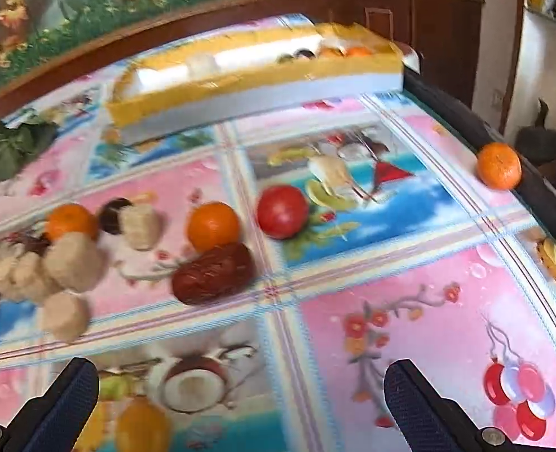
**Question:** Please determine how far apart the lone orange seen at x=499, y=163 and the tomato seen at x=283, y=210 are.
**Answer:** Around 152 mm.

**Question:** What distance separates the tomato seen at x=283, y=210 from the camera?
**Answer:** Around 190 mm.

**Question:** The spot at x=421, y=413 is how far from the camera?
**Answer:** Around 78 mm.

